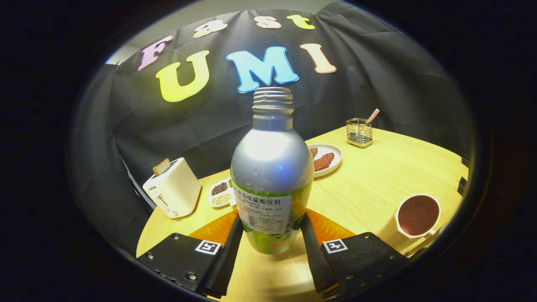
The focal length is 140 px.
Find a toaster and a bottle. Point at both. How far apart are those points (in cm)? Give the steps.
Toaster: at (174, 192), depth ≈ 29.3 cm
Bottle: at (272, 176), depth ≈ 7.6 cm
Difference in the image plane ≈ 28.7 cm
Depth difference = 29.3 − 7.6 = 21.7 cm
Distance = √(difference in the image plane² + depth difference²) = √(28.7² + 21.7²) = 36.0 cm
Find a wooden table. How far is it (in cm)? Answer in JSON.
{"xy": [369, 184], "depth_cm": 26.6}
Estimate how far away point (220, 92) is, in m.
0.53
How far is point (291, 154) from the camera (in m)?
0.08
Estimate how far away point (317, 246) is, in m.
0.07
